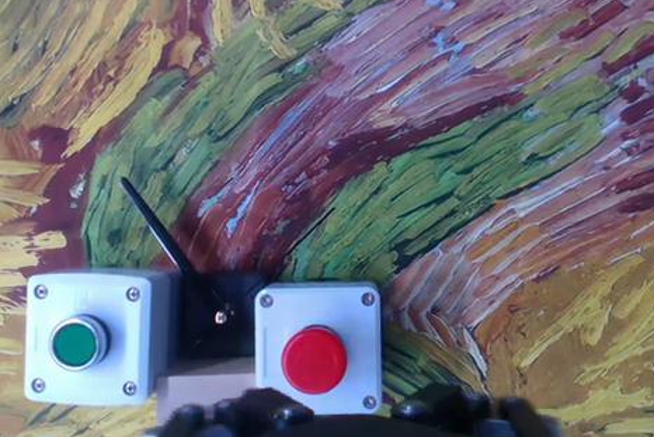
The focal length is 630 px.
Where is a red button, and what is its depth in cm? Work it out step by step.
Location: (313, 356)
Opposite edges: (314, 328), (314, 394)
Size in pixels = 394 − 328 = 66 px
Physical size ≈ 3.4 cm
Distance = focal length × physical size / size in pixels = 630 × 3.4 / 66 = 32.5 cm
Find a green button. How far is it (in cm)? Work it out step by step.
Location: (73, 336)
Opposite edges: (75, 322), (75, 366)
Size in pixels = 366 − 322 = 44 px
Physical size ≈ 2.3 cm
Distance = focal length × physical size / size in pixels = 630 × 2.3 / 44 = 32.9 cm
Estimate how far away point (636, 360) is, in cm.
42.3
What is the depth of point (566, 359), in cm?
42.4
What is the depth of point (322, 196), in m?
0.43
